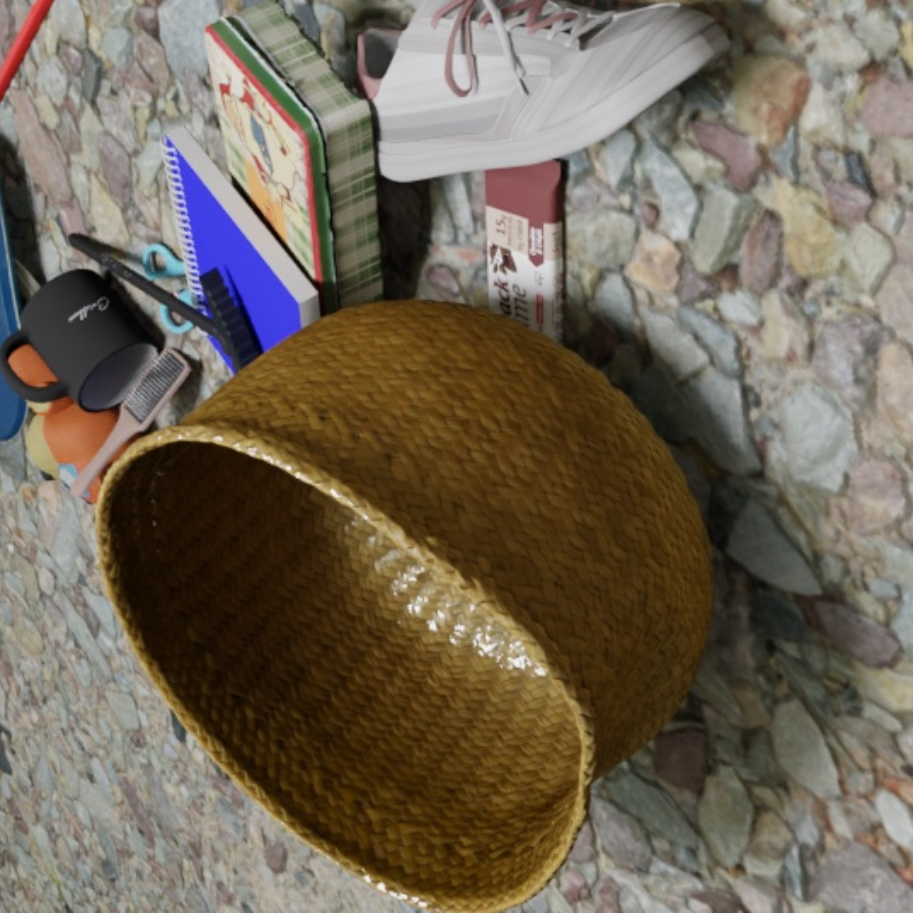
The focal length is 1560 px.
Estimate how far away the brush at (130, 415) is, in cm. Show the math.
Edge pixels: (181, 352), (75, 496)
Actual size parallel to the image plane: about 13.7 cm
Apparent size = sqrt((181 - 75)^2 + (496 - 352)^2) = 179 px
Distance = focal length * actual size / apparent size = 1560 * 13.7 / 179 = 119.4 cm
